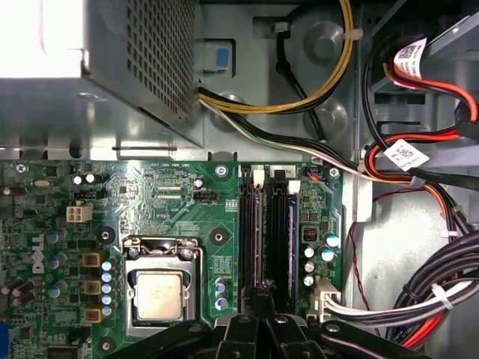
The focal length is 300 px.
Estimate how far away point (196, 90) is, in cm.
17.4
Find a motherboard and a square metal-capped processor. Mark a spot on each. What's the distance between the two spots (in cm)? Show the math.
Motherboard: pixel (120, 250), depth ≈ 19.4 cm
Square metal-capped processor: pixel (159, 298), depth ≈ 19.0 cm
Offset across the image ≈ 4.0 cm
Depth offset = 19.4 − 19.0 = 0.4 cm
Total distance = √(offset across the image² + depth offset²) = √(4.0² + 0.4²) = 4.0 cm
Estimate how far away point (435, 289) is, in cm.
14.0
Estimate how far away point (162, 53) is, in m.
0.101
